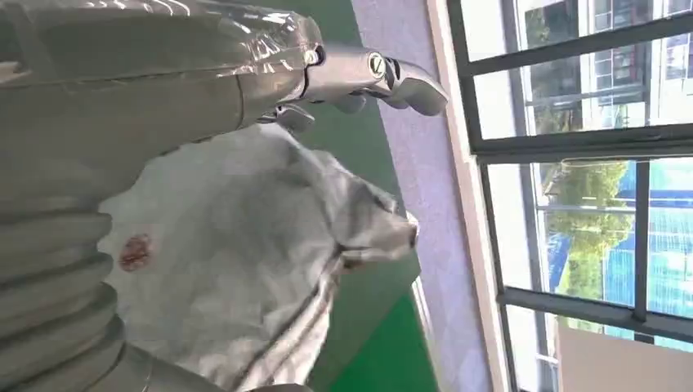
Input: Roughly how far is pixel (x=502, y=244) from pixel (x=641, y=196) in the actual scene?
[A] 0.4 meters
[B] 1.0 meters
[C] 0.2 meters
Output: B
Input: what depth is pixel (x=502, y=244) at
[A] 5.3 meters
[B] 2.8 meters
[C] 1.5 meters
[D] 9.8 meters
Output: B
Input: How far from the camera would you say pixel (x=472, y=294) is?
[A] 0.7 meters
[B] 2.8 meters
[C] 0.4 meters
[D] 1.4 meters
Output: B
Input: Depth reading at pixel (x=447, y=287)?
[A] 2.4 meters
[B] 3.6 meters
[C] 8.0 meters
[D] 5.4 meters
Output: A
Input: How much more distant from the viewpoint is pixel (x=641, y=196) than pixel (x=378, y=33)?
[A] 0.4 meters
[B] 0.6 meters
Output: A
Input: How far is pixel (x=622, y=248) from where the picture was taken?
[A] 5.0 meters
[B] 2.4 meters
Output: B
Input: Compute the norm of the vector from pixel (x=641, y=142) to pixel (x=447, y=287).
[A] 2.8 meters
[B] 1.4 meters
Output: B
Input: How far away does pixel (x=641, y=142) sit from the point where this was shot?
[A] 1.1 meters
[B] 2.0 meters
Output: B
